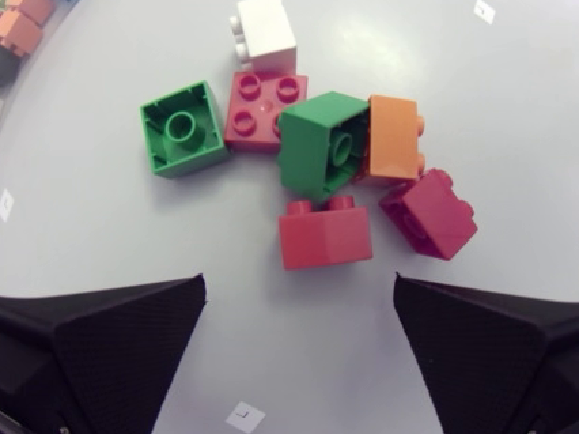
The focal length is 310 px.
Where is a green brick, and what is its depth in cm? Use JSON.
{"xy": [325, 123], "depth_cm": 9.5}
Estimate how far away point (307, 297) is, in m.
0.136
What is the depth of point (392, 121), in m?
0.109
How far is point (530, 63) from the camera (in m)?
0.146
